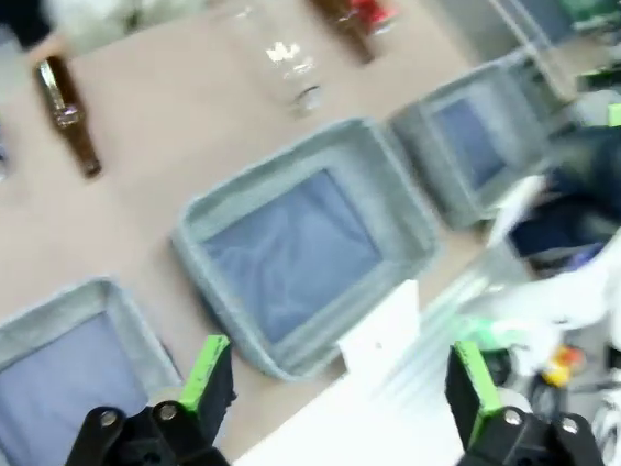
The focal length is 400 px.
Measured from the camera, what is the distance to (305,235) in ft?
1.767

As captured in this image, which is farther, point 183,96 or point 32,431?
point 183,96

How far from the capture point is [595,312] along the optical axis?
0.595 m

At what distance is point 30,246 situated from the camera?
0.405 meters

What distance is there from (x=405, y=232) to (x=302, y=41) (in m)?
0.374

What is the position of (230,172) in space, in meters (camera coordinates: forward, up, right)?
(0.529, 0.083, -0.108)

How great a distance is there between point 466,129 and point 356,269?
0.383 m

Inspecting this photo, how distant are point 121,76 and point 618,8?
213.8 centimetres

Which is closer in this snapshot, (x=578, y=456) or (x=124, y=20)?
(x=578, y=456)

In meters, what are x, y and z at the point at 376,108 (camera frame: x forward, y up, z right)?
(0.653, 0.213, 0.112)

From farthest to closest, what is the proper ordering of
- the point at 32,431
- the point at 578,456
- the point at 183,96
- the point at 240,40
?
the point at 240,40, the point at 183,96, the point at 32,431, the point at 578,456

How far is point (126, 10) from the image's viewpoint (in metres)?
0.574

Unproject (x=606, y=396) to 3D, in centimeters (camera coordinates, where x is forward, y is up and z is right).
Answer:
(75.0, -40.5, 75.1)

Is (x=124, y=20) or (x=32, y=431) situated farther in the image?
(x=124, y=20)

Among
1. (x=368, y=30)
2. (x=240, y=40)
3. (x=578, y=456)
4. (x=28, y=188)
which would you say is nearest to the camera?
(x=578, y=456)

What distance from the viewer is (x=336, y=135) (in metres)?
0.525

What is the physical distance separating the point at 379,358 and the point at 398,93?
463 millimetres

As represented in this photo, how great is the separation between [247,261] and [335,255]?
4.88 inches

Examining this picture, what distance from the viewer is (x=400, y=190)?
0.527 metres

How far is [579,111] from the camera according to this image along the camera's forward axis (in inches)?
52.86

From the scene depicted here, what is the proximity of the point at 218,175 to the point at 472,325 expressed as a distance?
0.604m

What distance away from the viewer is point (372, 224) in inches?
22.56

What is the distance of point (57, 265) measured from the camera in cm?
41.4
